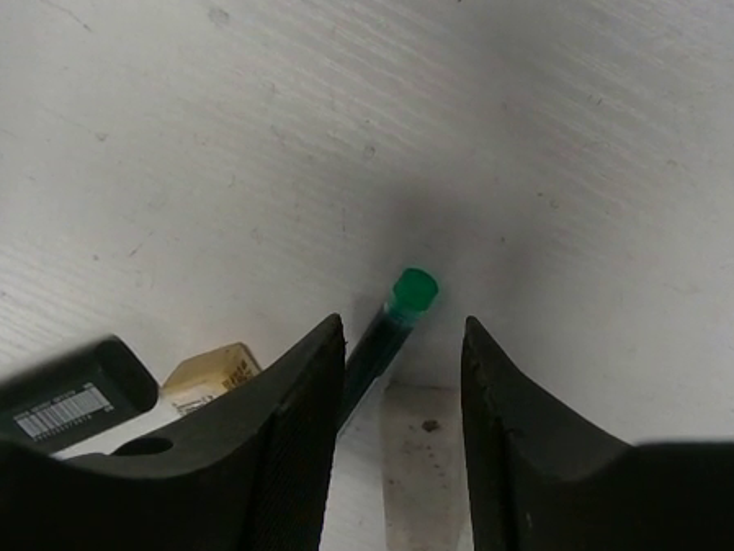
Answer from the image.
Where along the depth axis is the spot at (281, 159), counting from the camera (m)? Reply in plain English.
The spot at (281, 159) sits 0.145 m from the camera.
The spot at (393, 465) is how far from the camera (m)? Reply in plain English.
In camera coordinates, the spot at (393, 465) has a depth of 0.169 m.
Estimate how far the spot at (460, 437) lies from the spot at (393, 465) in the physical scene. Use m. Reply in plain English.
The actual distance between the spot at (393, 465) and the spot at (460, 437) is close to 0.020 m.
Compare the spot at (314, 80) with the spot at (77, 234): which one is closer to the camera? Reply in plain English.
Of the spot at (314, 80) and the spot at (77, 234), the one in front from the camera's view is the spot at (314, 80).
